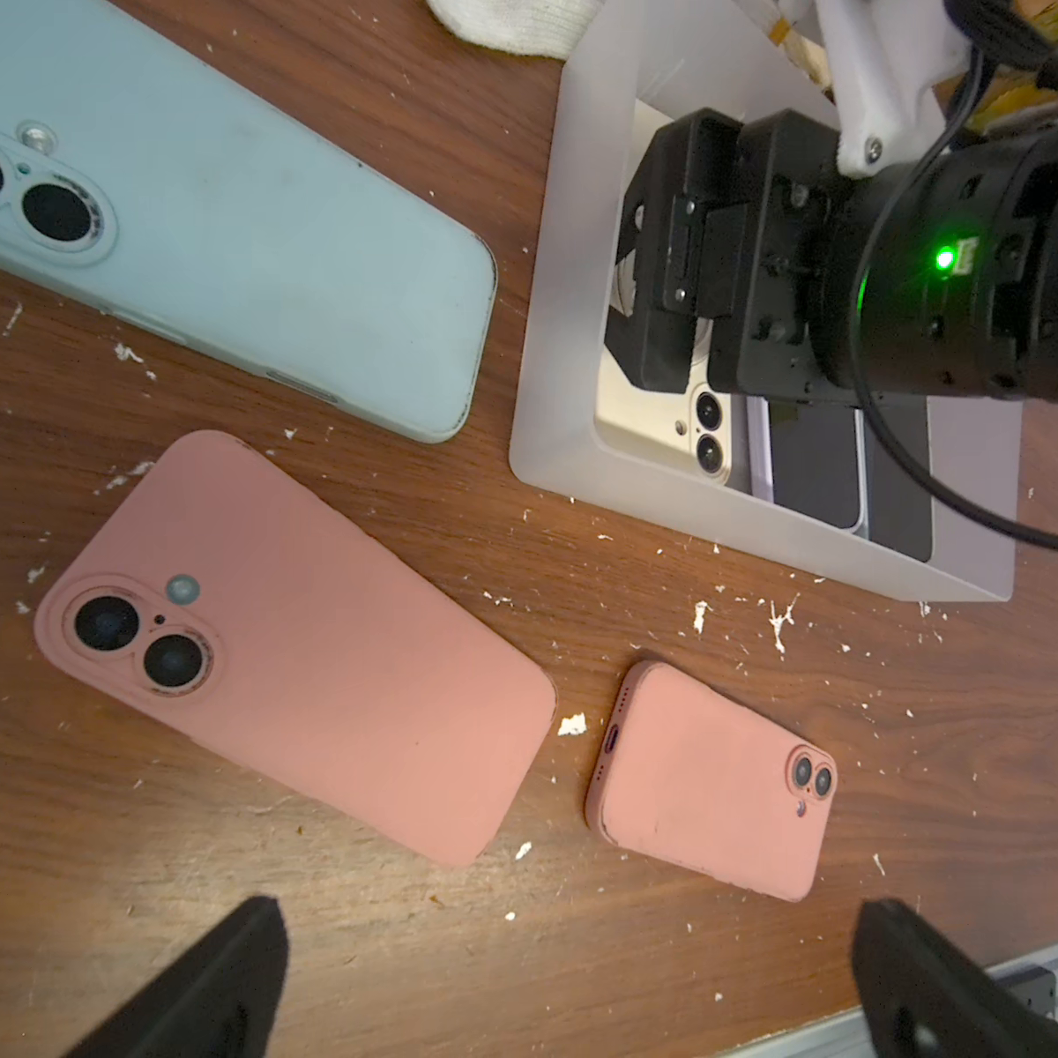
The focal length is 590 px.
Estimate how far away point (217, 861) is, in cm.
17.9
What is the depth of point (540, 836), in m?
0.238
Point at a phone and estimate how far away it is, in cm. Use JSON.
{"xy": [77, 156], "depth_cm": 16.0}
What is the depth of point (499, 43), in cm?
22.9
